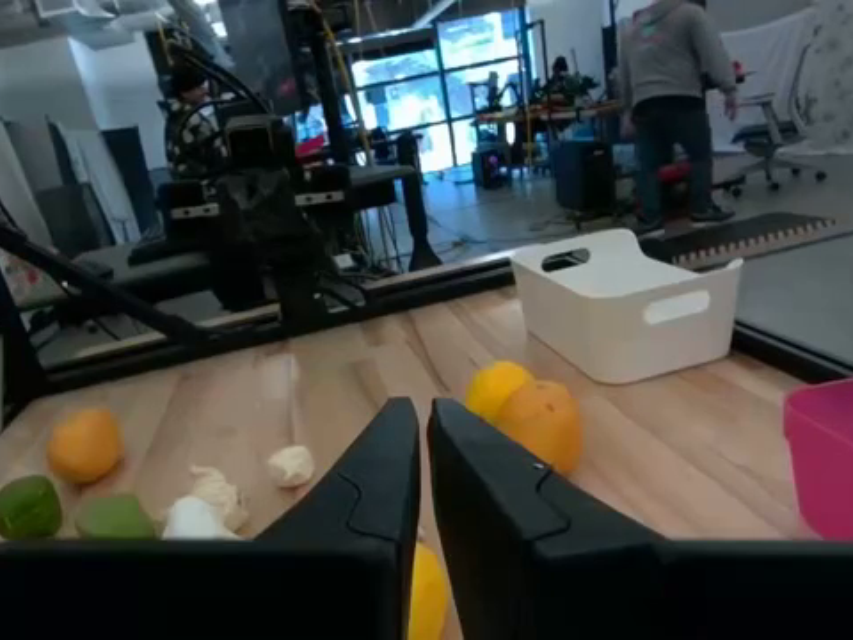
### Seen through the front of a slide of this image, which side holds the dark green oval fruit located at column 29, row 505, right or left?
left

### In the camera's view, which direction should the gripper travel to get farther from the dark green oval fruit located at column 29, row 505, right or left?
right

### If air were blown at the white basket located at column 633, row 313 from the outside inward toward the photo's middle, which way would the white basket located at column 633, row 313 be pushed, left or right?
left

